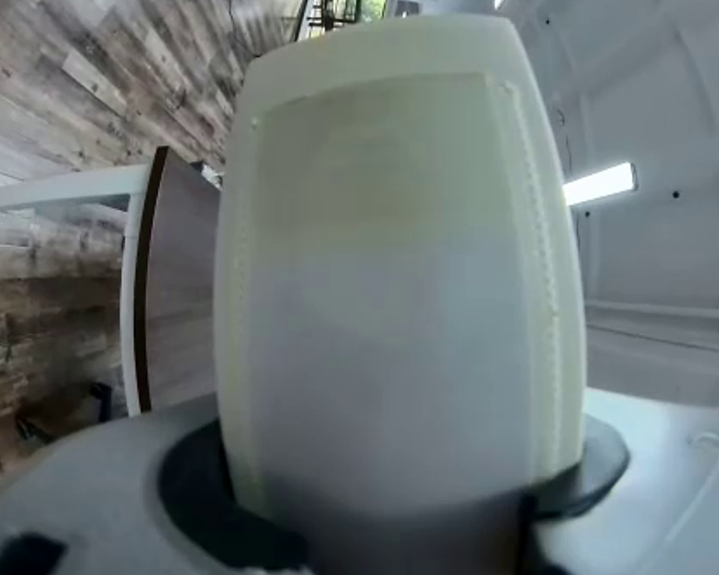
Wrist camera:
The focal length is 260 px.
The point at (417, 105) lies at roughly 5.6 cm from the camera.
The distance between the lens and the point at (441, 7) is 289.9 cm.
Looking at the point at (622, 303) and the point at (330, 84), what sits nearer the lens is the point at (330, 84).
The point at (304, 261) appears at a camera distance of 6.4 cm.
